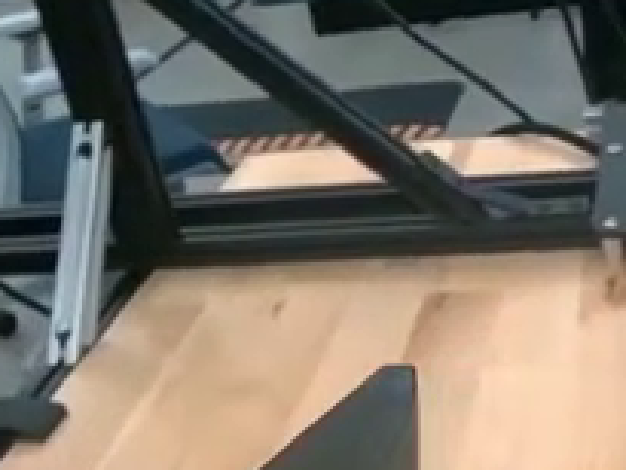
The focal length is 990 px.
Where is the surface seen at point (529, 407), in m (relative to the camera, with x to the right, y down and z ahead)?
(0.105, 0.083, 0.469)

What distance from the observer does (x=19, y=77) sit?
2.061 metres

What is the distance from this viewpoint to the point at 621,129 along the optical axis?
66.7 cm

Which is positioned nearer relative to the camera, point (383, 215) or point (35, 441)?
point (35, 441)

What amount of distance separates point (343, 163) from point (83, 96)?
0.209 metres

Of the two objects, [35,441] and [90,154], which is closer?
[35,441]

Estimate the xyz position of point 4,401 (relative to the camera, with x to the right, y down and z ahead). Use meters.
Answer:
(-0.163, 0.090, 0.562)

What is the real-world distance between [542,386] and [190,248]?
0.928ft

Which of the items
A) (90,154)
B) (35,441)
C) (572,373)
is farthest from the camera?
(90,154)

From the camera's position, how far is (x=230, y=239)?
666mm

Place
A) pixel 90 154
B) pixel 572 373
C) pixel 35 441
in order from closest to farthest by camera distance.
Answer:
1. pixel 572 373
2. pixel 35 441
3. pixel 90 154

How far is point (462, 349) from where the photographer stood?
0.524m

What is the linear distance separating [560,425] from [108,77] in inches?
13.72

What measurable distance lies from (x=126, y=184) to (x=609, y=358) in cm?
33.3

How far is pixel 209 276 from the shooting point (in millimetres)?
663

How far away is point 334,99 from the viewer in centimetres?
59.7

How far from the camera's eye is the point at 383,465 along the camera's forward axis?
0.256ft

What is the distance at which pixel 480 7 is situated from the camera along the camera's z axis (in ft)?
3.371

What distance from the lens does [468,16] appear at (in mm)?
1034

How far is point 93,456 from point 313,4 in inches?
25.90

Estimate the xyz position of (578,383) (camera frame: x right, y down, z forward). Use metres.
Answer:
(0.132, 0.073, 0.477)

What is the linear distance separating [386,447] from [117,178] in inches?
23.38
